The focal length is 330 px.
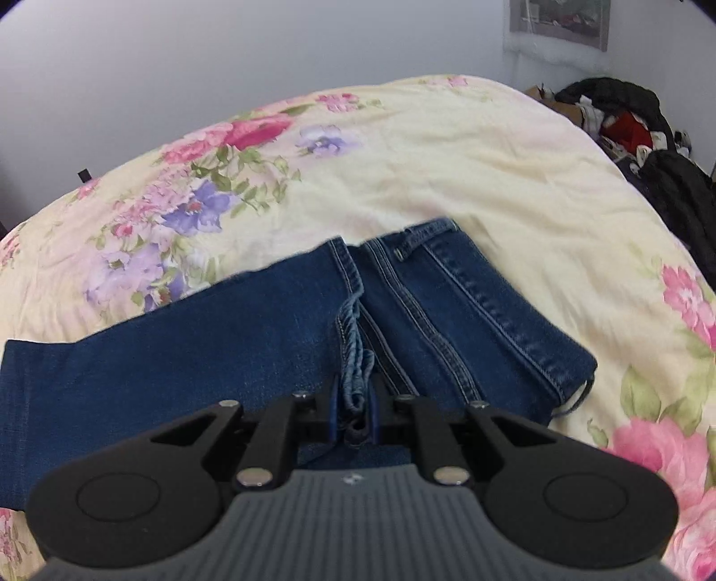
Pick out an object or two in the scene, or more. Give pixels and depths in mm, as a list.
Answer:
- jeans (188, 358): 249 mm
- dark blue denim pants (251, 340): 249 mm

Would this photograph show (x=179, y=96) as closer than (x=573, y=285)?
No

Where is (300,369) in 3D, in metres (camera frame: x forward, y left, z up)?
(0.214, 0.036, -0.045)

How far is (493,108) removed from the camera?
1.397 feet

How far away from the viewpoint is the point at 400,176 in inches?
13.68

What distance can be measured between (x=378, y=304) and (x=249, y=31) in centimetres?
155.7

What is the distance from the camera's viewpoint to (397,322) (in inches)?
9.36

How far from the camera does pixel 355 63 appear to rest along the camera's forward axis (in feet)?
4.292

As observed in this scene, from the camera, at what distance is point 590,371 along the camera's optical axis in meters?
0.185

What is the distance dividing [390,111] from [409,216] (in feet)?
0.790

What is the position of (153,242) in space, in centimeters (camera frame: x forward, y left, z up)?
(36.3, 25.3, 7.3)

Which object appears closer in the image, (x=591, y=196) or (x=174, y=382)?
(x=174, y=382)

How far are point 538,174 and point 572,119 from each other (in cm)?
156.8

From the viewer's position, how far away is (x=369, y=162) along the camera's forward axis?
0.371 metres

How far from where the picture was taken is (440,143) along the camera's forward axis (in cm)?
38.0

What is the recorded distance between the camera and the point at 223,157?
1.454ft

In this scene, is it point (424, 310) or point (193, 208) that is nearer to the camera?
point (424, 310)

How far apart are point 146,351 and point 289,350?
145 millimetres
